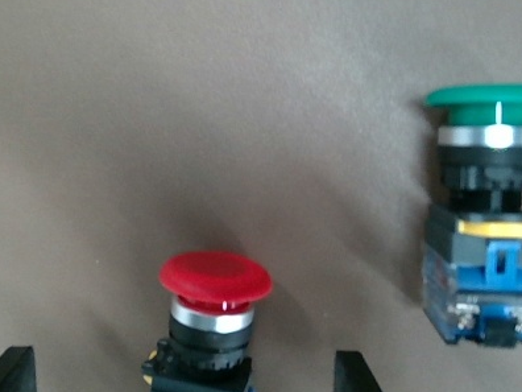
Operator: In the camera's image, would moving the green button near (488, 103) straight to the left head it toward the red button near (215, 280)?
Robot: Yes.
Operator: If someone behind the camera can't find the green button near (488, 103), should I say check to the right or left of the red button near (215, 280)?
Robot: Right.
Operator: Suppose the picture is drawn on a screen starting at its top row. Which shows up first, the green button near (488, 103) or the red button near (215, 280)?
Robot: The green button.
